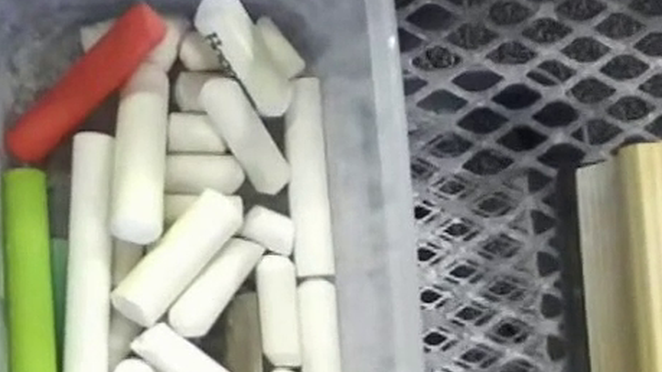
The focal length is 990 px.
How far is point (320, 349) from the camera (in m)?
0.233
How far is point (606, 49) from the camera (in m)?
0.258
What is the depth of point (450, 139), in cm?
25.2
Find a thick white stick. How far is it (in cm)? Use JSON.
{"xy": [206, 227], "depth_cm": 21.9}
